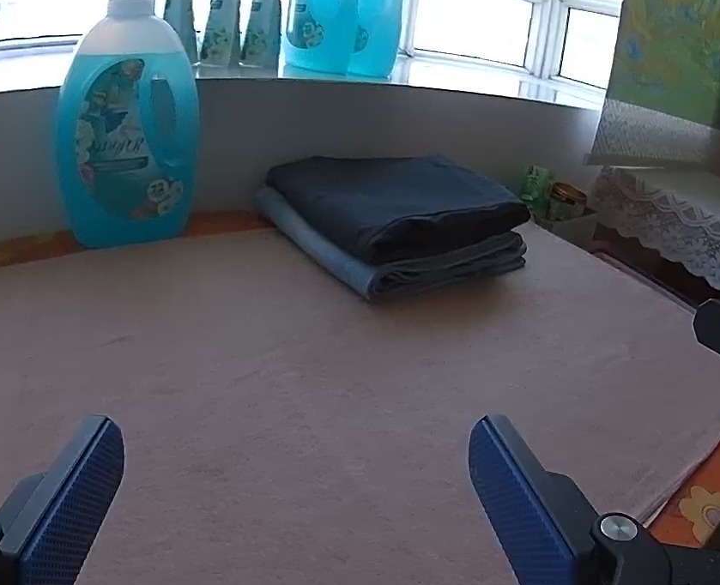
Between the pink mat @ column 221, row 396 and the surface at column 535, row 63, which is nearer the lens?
pink mat @ column 221, row 396

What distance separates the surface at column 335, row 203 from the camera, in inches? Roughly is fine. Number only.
22

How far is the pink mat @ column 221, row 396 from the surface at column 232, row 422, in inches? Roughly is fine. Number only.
1

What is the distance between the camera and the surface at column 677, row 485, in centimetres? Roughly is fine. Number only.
33

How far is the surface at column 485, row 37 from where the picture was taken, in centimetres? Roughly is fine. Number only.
173

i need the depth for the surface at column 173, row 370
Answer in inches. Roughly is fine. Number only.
15

